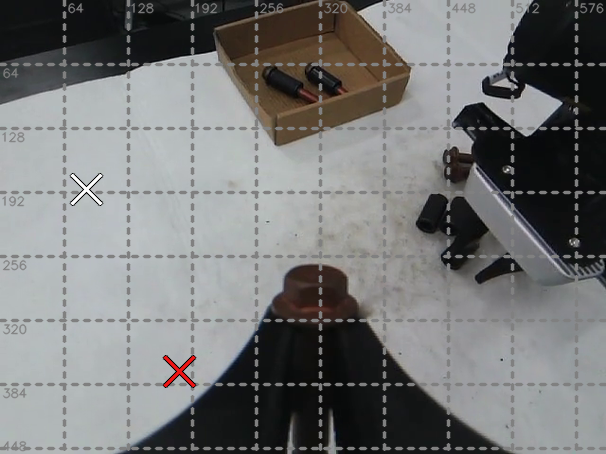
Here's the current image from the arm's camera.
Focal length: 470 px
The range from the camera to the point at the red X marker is 0.330 m.
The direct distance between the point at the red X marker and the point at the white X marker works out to 0.189 m.
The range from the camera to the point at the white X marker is 0.417 m.
